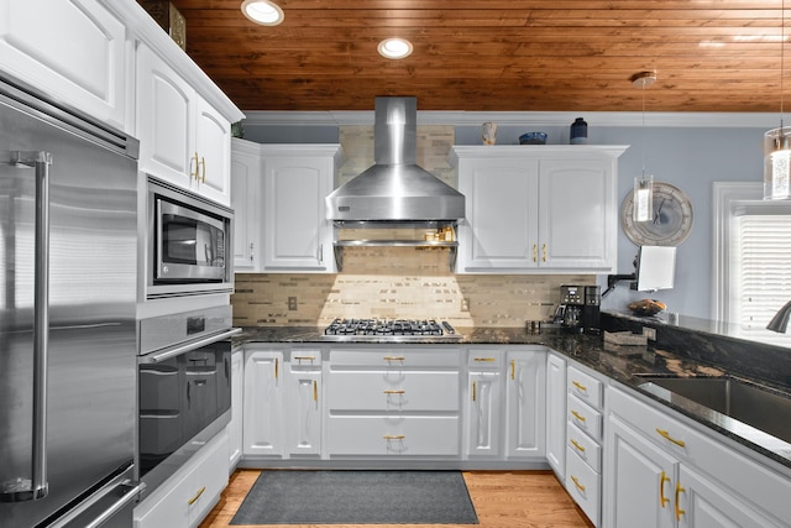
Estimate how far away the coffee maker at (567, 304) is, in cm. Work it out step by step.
Endpoints: (570, 284), (567, 330)
True size: about 33.5 cm
Size in the image = sqrt((570 - 567)^2 + (330 - 284)^2) = 46 px
Focal length: about 440 px
Distance from the camera = focal length * true size / size in the image = 440 * 33.5 / 46 = 320.4 cm
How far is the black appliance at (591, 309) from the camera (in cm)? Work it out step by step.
Endpoints: (592, 285), (590, 332)
True size: about 33.5 cm
Size in the image = sqrt((592 - 590)^2 + (332 - 285)^2) = 47 px
Distance from the camera = focal length * true size / size in the image = 440 * 33.5 / 47 = 313.6 cm
